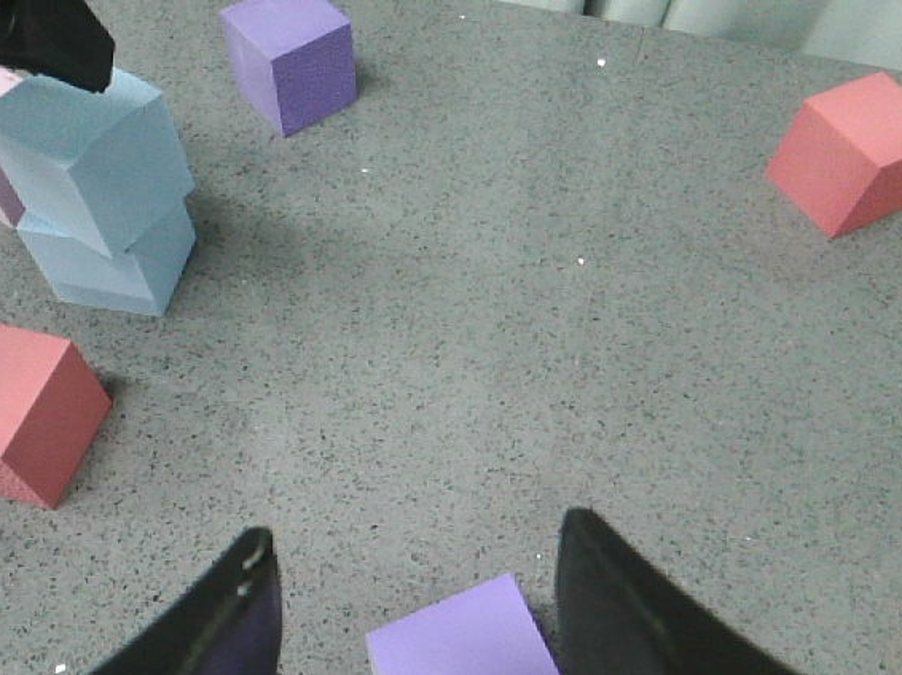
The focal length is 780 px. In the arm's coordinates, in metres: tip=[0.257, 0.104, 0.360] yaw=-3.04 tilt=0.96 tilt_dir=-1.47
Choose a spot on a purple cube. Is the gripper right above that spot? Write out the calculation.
Purple cube: pixel (290, 46)
Spot straight below the gripper: below the image
Offset right in the image ≈ -0.077 m
Offset up in the image ≈ 0.387 m
Image right, in the arm's axes = (cos(yaw), sin(yaw)) = (cos(-3.04), sin(-3.04)) = (-0.995, -0.101)
Image up, in the arm's axes = (-sin(yaw), cos(yaw)) = (0.101, -0.995)
Move = offset right × image right + offset up × image up = -0.077 × (-0.995, -0.101) + 0.387 × (0.101, -0.995) = (0.116, -0.377) m
New position = tip + move = (0.257, 0.104) + (0.116, -0.377) = (0.373, -0.273) m
Distance to move = √(0.116² + (-0.377)²) = 0.394 m
Lined up (within 0.02 m)? 0.394 ≥ 0.02, so no
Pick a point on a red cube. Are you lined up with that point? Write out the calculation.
Red cube: pixel (7, 405)
Spot straight below the gripper: below the image
Offset right in the image ≈ -0.182 m
Offset up in the image ≈ 0.141 m
Image right, in the arm's axes = (cos(yaw), sin(yaw)) = (cos(-3.04), sin(-3.04)) = (-0.995, -0.101)
Image up, in the arm's axes = (-sin(yaw), cos(yaw)) = (0.101, -0.995)
Move = offset right × image right + offset up × image up = -0.182 × (-0.995, -0.101) + 0.141 × (0.101, -0.995) = (0.195, -0.122) m
New position = tip + move = (0.257, 0.104) + (0.195, -0.122) = (0.452, -0.018) m
Distance to move = √(0.195² + (-0.122)²) = 0.230 m
Lined up (within 0.02 m)? 0.230 ≥ 0.02, so no
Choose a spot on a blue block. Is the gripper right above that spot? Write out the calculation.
Blue block: pixel (91, 159)
Spot straight below the gripper: below the image
Offset right in the image ≈ -0.142 m
Offset up in the image ≈ 0.227 m
Image right, in the arm's axes = (cos(yaw), sin(yaw)) = (cos(-3.04), sin(-3.04)) = (-0.995, -0.101)
Image up, in the arm's axes = (-sin(yaw), cos(yaw)) = (0.101, -0.995)
Move = offset right × image right + offset up × image up = -0.142 × (-0.995, -0.101) + 0.227 × (0.101, -0.995) = (0.164, -0.212) m
New position = tip + move = (0.257, 0.104) + (0.164, -0.212) = (0.421, -0.108) m
Distance to move = √(0.164² + (-0.212)²) = 0.268 m
Lined up (within 0.02 m)? 0.268 ≥ 0.02, so no
